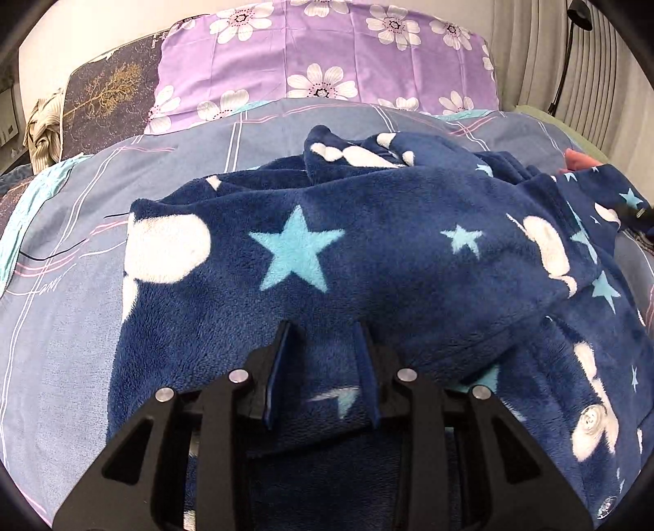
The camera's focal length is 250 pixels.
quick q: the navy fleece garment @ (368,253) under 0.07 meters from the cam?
no
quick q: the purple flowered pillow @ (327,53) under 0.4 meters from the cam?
no
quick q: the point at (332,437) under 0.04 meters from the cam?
no
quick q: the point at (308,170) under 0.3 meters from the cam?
yes
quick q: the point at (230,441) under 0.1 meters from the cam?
yes
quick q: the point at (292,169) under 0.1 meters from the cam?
no
